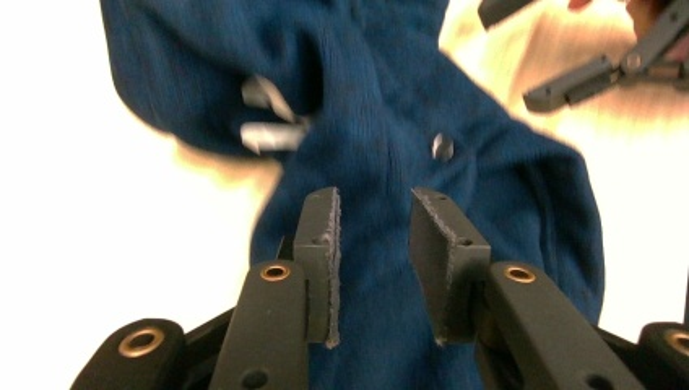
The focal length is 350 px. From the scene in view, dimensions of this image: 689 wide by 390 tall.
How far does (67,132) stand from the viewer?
203 millimetres

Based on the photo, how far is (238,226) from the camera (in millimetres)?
194

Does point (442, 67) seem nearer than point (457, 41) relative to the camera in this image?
Yes

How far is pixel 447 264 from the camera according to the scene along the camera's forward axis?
0.078 meters

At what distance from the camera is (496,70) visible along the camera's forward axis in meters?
0.249

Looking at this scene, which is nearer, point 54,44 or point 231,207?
point 231,207

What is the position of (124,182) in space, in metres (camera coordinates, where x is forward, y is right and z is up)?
(0.196, -0.123, 0.006)

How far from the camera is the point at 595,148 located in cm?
23.3

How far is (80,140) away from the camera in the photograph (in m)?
0.202

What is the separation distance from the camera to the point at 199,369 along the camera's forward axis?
61 millimetres

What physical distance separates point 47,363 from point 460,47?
0.994 ft

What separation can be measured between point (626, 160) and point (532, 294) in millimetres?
231

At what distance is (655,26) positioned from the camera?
0.167m

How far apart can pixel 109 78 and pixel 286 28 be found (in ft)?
0.429

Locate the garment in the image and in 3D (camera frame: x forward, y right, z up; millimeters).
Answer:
(488, 187), at (198, 82, 4)

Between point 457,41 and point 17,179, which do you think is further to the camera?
point 457,41

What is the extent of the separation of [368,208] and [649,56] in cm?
15.3

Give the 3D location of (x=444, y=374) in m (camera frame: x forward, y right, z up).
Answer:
(0.160, 0.047, -0.083)
